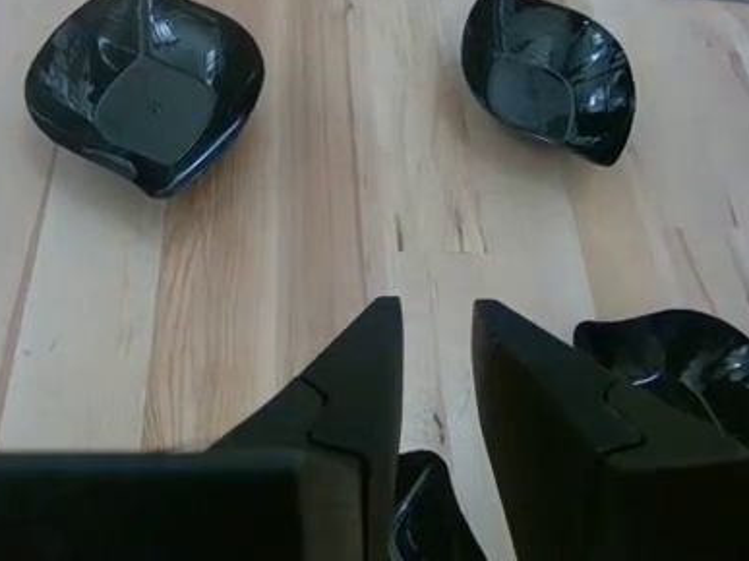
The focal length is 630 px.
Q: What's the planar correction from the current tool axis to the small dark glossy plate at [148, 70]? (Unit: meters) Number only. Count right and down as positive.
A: [-0.107, -0.020]
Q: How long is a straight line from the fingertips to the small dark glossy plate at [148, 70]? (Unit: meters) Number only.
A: 0.203
